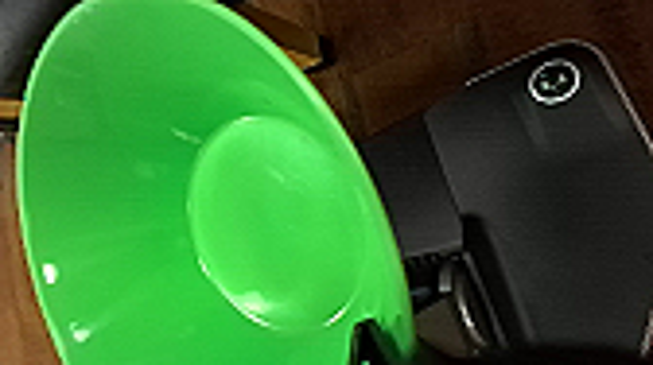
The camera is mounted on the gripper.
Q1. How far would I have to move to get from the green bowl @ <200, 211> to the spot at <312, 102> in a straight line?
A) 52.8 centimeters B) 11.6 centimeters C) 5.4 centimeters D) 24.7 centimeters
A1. B) 11.6 centimeters

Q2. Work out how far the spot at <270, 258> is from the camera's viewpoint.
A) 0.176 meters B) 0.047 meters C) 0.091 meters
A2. A) 0.176 meters

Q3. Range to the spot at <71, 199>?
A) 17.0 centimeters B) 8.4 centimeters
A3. A) 17.0 centimeters

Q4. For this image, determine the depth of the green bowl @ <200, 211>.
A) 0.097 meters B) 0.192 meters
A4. B) 0.192 meters

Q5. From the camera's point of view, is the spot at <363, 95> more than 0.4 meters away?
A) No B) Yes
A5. B) Yes

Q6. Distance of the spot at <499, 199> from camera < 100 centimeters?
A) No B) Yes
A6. B) Yes

